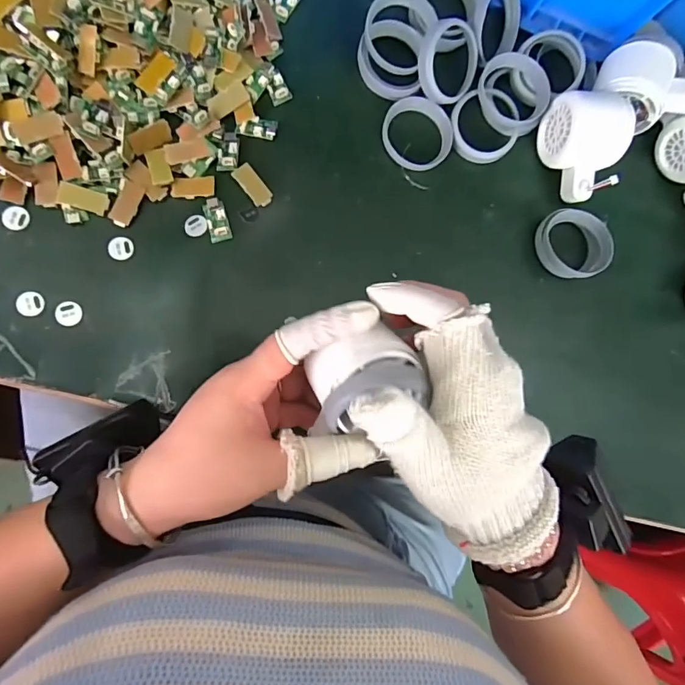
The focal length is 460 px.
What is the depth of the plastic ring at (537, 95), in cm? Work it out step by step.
Endpoints: (513, 52), (513, 135)
True span ≈ 7.0 cm
Span in pixels = 135 - 52 = 83 px
Depth = focal length × true span / span in pixels = 460 × 7.0 / 83 = 38.8 cm
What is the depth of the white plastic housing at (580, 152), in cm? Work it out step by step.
Endpoints: (584, 90), (584, 202)
True span ≈ 9.1 cm
Span in pixels = 202 - 90 = 112 px
Depth = focal length × true span / span in pixels = 460 × 9.1 / 112 = 37.4 cm
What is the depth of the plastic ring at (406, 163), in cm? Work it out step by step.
Endpoints: (417, 96), (417, 172)
True span ≈ 6.3 cm
Span in pixels = 172 - 96 = 76 px
Depth = focal length × true span / span in pixels = 460 × 6.3 / 76 = 38.1 cm
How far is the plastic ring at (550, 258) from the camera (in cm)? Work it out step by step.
Endpoints: (533, 243), (614, 243)
True span ≈ 6.8 cm
Span in pixels = 614 - 533 = 81 px
Depth = focal length × true span / span in pixels = 460 × 6.8 / 81 = 38.6 cm
